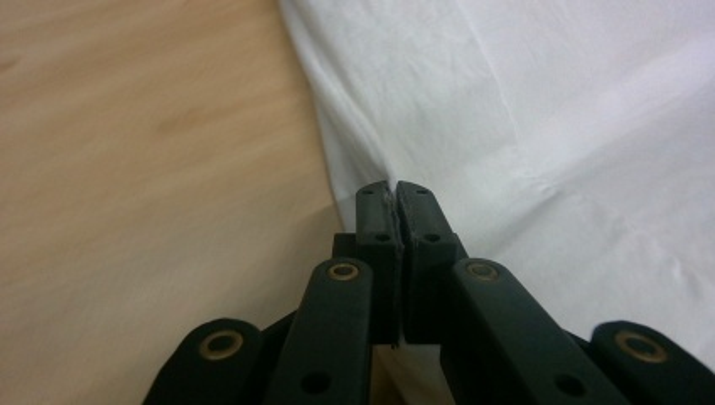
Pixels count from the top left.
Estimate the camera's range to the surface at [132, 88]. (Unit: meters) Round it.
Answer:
roughly 0.14 m
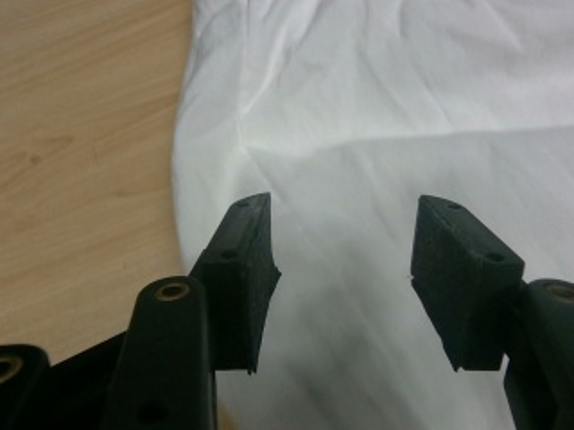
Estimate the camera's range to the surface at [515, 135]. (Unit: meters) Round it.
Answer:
roughly 0.17 m
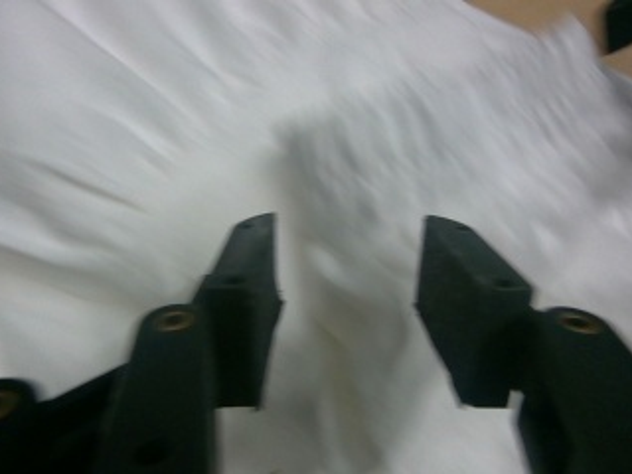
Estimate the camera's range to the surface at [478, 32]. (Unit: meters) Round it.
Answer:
roughly 0.31 m
